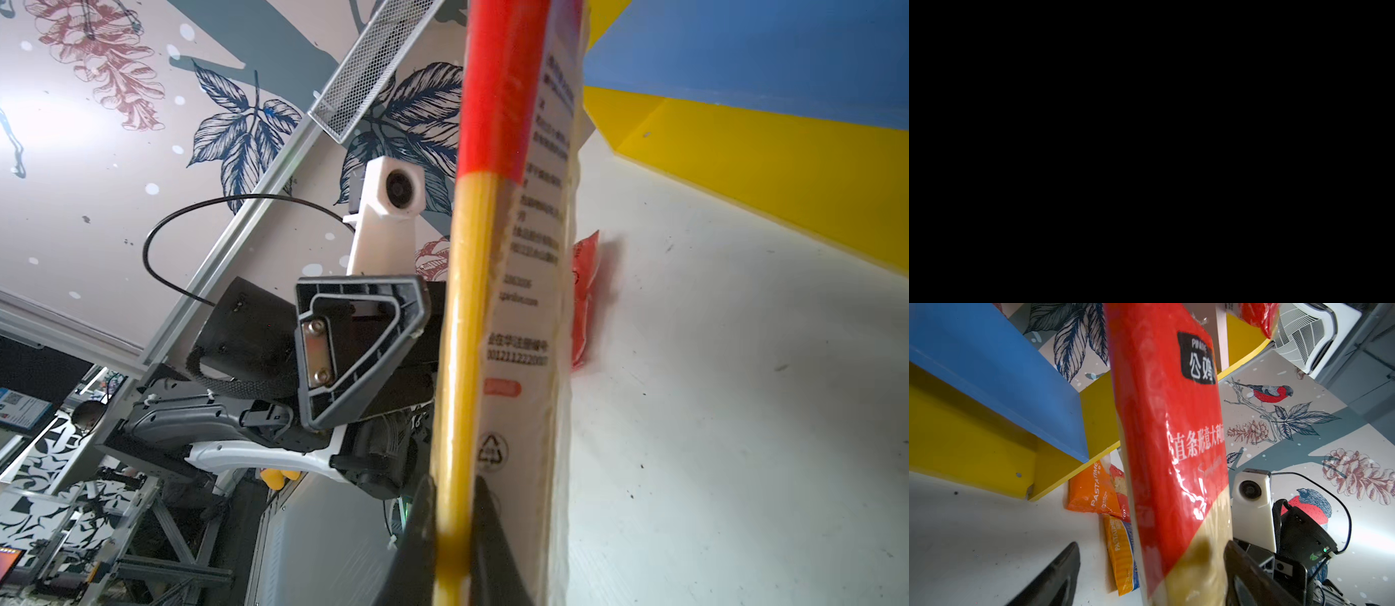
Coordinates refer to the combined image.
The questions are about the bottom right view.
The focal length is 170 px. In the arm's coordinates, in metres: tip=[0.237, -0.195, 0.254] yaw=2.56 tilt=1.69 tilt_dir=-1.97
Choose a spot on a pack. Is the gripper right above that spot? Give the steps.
Pack: pixel (1172, 435)
Where the gripper would land: (1149, 549)
Gap right in the image: about -0.045 m, after correcting for the viewing angle (in raw pixels, the point is right of the landing spot)
Gap up in the image: about -0.002 m
Image right, in the arm's axes = (cos(yaw), sin(yaw)) = (cos(2.56), sin(2.56)) = (-0.836, 0.549)
Image up, in the arm's axes = (-sin(yaw), cos(yaw)) = (-0.549, -0.836)
Move = gap right * image right + gap up * image up = -0.045 * (-0.836, 0.549) + (-0.002) * (-0.549, -0.836) = (0.039, -0.023) m
New position = tip + move = (0.237, -0.195) + (0.039, -0.023) = (0.276, -0.218) m
Length of the move = sqrt(0.039^2 + (-0.023)^2) = 0.045 m
Lined up (within 0.02 m)? 0.045 >= 0.02, so no
